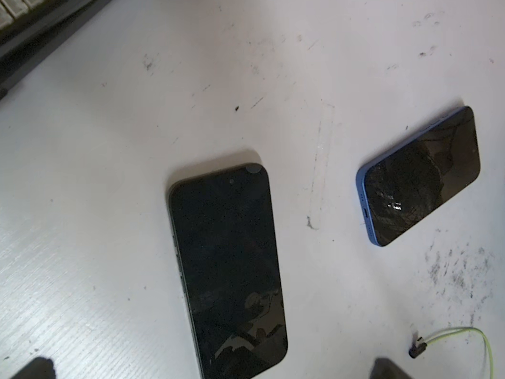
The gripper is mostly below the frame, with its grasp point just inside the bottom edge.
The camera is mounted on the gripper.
Laterally, the phone @ [221, 216] lies away from the gripper tips by 6 millimeters right.
In the gripper's forward direction, the gap from the tips to the phone @ [221, 216] measures 118 millimeters.
